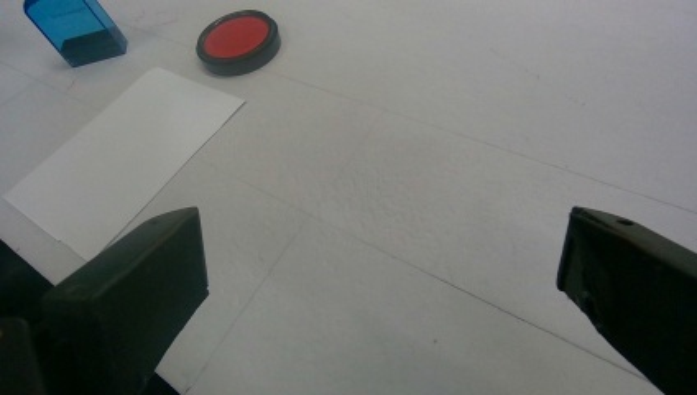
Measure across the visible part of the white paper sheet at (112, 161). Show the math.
True span ≈ 14.5 cm
Edge pixels: (46, 230), (190, 81)
Span in the image = √((190 − 46)² + (230 − 81)²) = 207 px
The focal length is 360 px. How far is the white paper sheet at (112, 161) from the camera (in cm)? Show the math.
Depth = focal length × true span ÷ span in the image = 360 × 14.5 ÷ 207 = 25.2 cm
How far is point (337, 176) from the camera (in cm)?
22.1
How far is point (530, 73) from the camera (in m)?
0.246
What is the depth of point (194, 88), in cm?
28.4
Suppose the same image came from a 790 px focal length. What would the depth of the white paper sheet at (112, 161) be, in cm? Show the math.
Depth = focal length × true span ÷ span in the image = 790 × 14.5 ÷ 207 = 55.3 cm
